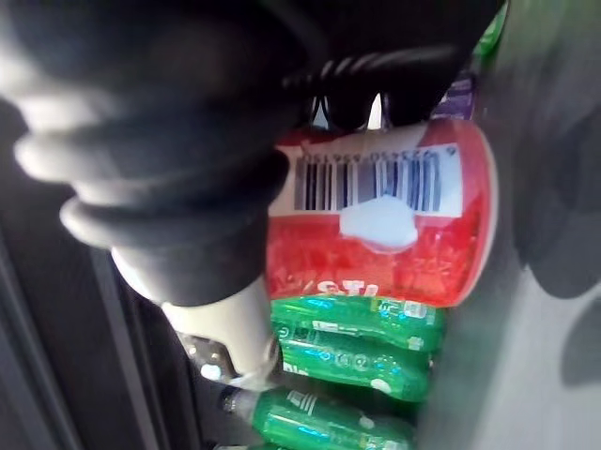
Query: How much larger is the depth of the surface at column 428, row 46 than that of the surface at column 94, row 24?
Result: 0.022 m
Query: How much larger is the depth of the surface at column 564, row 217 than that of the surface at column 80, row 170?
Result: 0.031 m
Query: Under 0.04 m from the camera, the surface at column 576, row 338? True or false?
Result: false
